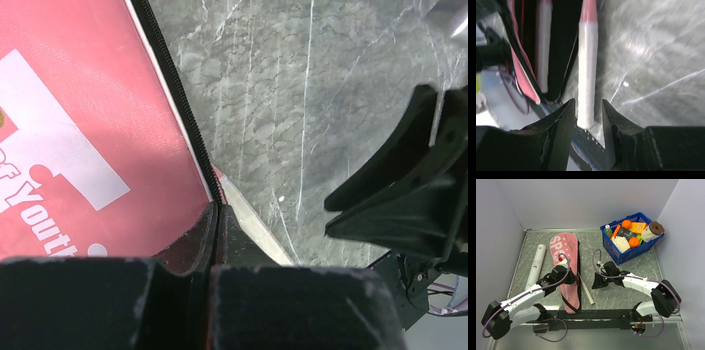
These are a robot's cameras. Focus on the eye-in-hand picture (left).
**Question:** Distance of the black zipper at 174,95 from the lens?
[a] 4.4 inches [b] 7.3 inches
**Answer:** b

**Question:** Looking at this photo, what's the depth of the surface at 406,77?
[a] 16.2 inches [b] 24.1 inches
**Answer:** a

**Question:** Please report how much more distance separates the camera from the surface at 418,98 than from the surface at 255,332.
[a] 12.7 inches [b] 24.1 inches [c] 6.7 inches
**Answer:** c

